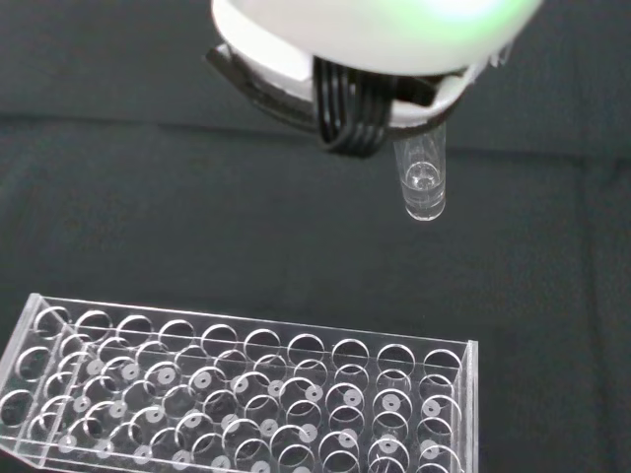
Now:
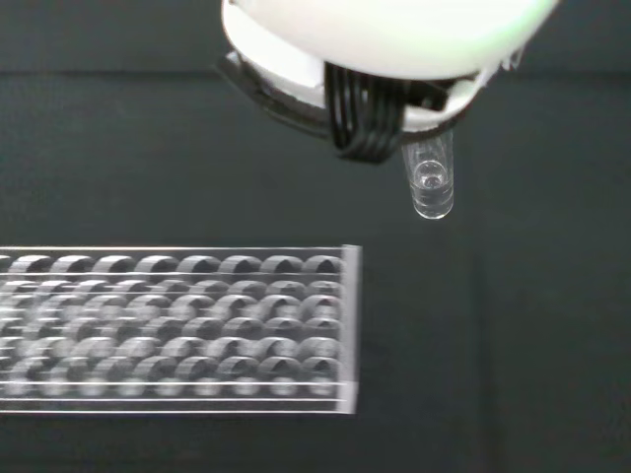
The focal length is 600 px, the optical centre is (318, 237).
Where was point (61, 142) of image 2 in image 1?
[167, 195]
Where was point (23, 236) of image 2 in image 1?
[120, 287]
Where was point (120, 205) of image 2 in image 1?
[220, 265]
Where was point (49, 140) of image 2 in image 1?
[156, 192]
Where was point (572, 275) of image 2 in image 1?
out of view
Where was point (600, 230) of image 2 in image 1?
out of view
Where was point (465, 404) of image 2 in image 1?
out of view
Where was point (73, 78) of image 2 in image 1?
[185, 132]
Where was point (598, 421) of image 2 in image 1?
out of view
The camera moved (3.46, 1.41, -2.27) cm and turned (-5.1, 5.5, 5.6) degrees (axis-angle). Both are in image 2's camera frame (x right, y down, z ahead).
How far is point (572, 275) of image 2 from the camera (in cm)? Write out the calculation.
Same point in image 1: out of view, so can't triangulate
Depth by eye ≈ 41.3 cm
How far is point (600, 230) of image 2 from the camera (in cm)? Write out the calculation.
Same point in image 1: out of view, so can't triangulate
Depth by eye ≈ 42.8 cm
